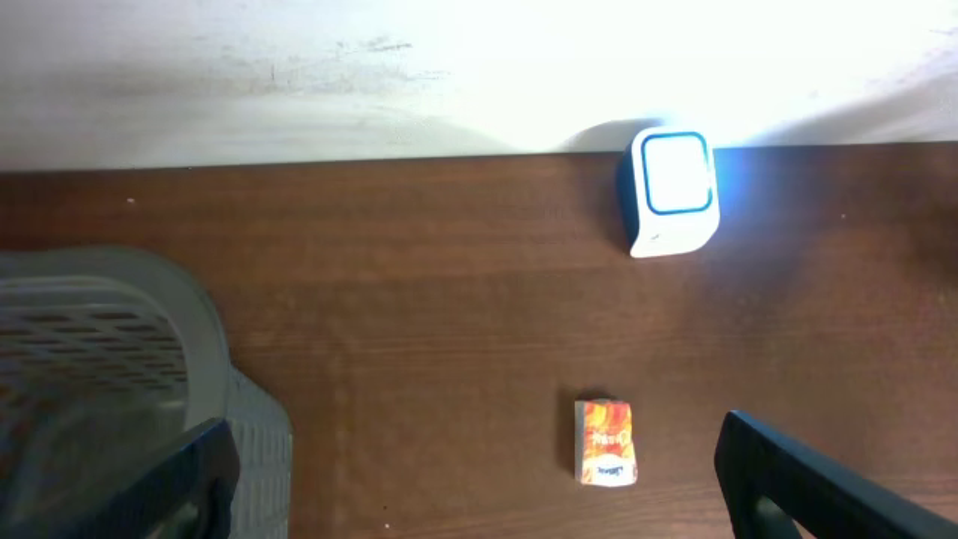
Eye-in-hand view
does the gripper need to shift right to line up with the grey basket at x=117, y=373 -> No.
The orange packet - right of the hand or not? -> Yes.
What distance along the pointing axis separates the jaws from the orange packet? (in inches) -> Projected onto the approach axis, the distance from the fingertips to the orange packet comes to 11.4 in.
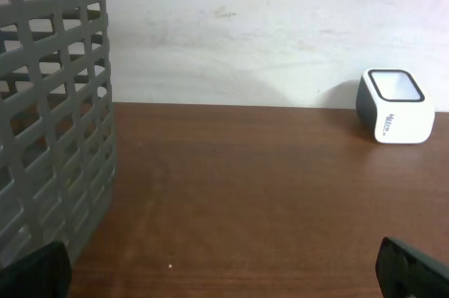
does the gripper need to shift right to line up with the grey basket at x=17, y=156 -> No.
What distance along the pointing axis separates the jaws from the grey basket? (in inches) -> Projected onto the approach axis, the distance from the fingertips to the grey basket comes to 3.4 in.
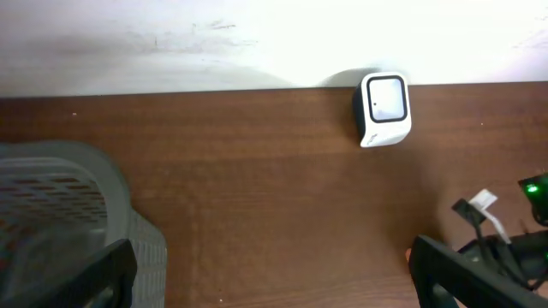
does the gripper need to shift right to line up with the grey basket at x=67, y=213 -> No.
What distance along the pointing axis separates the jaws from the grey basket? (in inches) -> Projected onto the approach axis, the distance from the fingertips to the grey basket comes to 9.8 in.
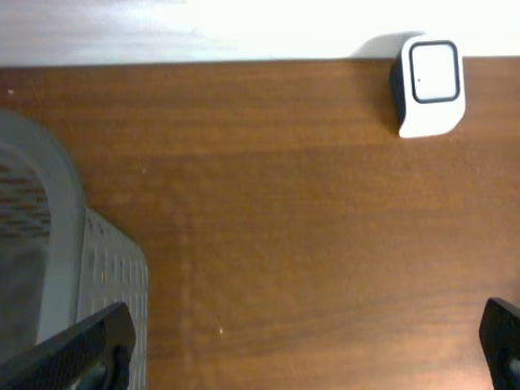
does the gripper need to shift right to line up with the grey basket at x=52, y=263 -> No.
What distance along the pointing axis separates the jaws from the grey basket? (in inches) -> Projected onto the approach axis, the distance from the fingertips to the grey basket comes to 3.2 in.
